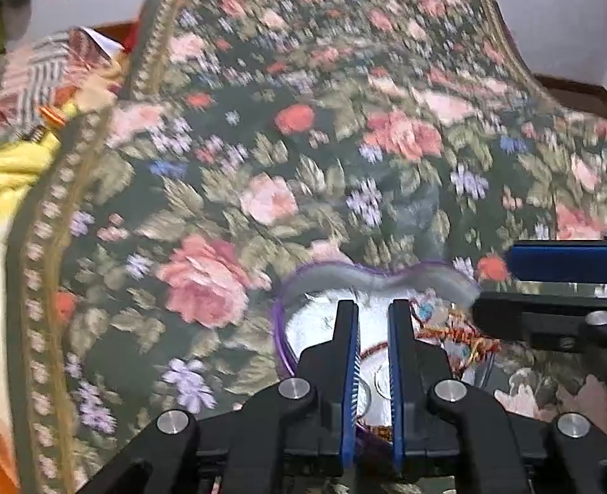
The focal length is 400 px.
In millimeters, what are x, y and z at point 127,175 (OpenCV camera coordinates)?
(-121, -45, 248)

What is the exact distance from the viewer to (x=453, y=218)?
0.241 m

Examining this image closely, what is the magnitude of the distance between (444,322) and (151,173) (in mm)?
203

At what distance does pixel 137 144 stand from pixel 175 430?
0.792 ft

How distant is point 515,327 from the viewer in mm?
121

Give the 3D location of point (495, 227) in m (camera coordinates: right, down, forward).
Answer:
(0.127, -0.012, 0.243)

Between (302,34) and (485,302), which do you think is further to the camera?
(302,34)

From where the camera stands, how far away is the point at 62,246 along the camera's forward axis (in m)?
0.215

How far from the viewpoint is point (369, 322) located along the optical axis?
0.176 m

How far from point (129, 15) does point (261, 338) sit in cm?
155.6

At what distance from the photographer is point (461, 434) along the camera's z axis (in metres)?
0.066

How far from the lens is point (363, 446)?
0.138 m

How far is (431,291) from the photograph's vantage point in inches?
7.37

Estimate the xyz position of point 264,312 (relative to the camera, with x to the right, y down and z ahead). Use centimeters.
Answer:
(-2.0, 3.3, 19.8)

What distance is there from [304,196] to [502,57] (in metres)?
0.679

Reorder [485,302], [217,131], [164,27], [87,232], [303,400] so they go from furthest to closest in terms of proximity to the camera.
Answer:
[164,27] → [217,131] → [87,232] → [485,302] → [303,400]

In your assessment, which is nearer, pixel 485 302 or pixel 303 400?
pixel 303 400

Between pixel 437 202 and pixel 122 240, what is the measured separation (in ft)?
0.644

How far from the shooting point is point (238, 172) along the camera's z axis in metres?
0.256

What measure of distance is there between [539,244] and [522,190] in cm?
13.6

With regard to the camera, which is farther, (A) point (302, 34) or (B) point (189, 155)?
(A) point (302, 34)

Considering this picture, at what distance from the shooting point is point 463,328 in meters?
0.172

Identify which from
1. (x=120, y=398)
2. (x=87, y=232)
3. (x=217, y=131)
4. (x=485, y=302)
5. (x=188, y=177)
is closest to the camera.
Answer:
(x=485, y=302)
